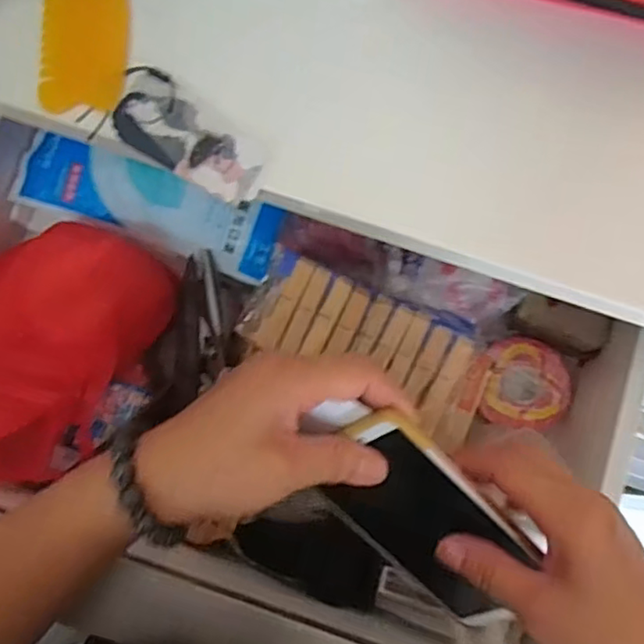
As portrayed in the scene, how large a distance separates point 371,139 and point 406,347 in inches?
6.40

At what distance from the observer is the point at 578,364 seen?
50.2 cm

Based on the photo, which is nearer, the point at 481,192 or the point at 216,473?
the point at 216,473

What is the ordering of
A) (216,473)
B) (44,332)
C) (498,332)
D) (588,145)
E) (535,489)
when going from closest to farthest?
(216,473)
(535,489)
(44,332)
(588,145)
(498,332)

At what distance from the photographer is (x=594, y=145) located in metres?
0.48

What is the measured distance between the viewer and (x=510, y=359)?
19.78 inches

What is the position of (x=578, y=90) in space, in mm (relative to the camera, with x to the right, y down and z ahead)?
(194, -175, 461)

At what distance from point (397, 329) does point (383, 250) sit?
6.8 centimetres

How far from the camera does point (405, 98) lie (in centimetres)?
45.8

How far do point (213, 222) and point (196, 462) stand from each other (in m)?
0.25

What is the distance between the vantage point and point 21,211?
1.620ft

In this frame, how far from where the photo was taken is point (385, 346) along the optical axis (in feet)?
1.38

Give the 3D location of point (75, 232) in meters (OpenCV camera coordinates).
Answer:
(-0.187, -0.068, 0.465)

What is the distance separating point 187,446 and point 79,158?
0.960 feet

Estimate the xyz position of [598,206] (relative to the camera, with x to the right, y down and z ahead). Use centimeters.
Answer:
(21.9, -9.1, 48.4)

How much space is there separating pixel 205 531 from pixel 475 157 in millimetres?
348

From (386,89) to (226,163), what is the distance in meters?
0.15

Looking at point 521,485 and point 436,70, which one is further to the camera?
point 436,70

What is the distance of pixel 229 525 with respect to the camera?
1.422 ft

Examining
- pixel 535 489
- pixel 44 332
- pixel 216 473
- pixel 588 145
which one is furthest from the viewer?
pixel 588 145

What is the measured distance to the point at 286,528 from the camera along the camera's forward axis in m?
0.46

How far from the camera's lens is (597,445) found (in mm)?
436

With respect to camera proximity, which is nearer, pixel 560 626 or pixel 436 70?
pixel 560 626
